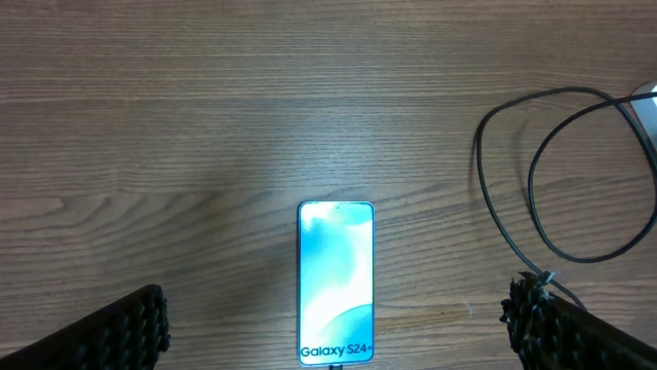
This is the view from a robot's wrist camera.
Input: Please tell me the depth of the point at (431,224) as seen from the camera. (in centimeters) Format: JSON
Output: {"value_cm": 35.4}
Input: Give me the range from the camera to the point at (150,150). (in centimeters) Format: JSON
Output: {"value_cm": 31.3}
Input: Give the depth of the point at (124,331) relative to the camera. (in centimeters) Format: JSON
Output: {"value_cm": 7.0}
